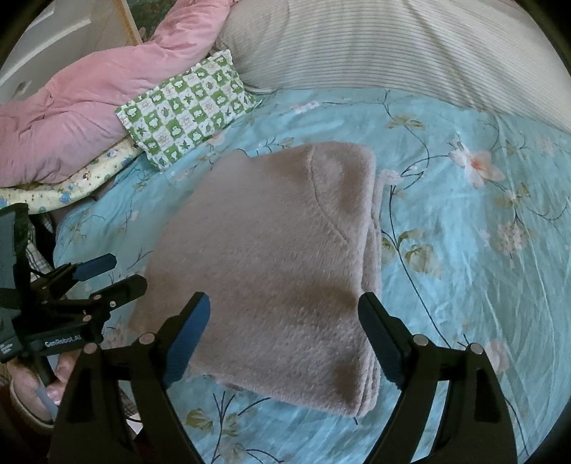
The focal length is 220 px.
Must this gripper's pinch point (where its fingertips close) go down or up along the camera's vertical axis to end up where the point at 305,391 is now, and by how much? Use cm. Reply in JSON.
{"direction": "down", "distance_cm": 5.9}

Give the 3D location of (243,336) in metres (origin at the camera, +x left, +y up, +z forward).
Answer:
(0.026, -0.065, 0.139)

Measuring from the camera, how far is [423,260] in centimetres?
18.0

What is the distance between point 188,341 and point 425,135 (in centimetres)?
40.9

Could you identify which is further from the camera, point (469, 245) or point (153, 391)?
point (469, 245)

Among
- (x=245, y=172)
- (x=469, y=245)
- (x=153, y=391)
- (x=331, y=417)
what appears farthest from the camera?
(x=245, y=172)

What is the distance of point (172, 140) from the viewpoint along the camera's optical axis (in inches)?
17.07

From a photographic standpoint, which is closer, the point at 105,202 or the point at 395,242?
the point at 395,242

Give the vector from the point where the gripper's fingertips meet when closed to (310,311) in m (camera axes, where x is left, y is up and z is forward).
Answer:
(-0.016, -0.008, 0.003)

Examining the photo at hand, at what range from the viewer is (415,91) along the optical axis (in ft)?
1.159

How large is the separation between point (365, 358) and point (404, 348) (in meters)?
0.053

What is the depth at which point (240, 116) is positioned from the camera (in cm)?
51.9

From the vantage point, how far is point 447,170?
240mm

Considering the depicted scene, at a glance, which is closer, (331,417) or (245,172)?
(331,417)

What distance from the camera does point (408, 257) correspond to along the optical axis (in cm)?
18.7

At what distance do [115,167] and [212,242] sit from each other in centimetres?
48.5

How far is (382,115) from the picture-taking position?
337 mm

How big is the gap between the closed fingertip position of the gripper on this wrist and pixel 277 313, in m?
0.015

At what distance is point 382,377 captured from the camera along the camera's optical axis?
5.13 inches

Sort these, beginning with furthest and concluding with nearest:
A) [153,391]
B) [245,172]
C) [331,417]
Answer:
[245,172] > [331,417] > [153,391]

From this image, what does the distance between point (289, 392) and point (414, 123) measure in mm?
424

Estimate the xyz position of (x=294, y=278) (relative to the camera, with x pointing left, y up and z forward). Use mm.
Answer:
(-8, -25, 144)

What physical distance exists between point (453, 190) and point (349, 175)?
155 mm

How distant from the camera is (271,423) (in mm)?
126

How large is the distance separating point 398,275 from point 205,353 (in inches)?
6.83

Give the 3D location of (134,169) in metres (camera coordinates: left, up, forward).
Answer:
(0.418, 0.198, 0.499)

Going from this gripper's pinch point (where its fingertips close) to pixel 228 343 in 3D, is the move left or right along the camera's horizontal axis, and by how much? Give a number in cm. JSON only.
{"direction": "left", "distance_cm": 3.9}
